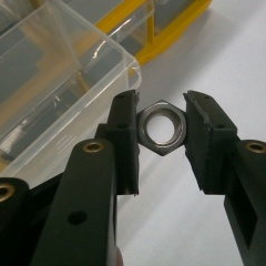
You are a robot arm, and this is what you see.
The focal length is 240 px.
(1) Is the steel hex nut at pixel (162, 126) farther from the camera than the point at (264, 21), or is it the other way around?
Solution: The point at (264, 21).
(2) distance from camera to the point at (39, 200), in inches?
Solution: 2.9 in.
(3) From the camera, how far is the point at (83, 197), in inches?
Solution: 2.4 in.
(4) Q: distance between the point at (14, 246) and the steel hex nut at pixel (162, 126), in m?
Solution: 0.277 m.
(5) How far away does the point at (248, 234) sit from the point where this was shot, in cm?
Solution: 7.1 cm.
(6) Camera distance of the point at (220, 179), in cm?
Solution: 9.0 cm.
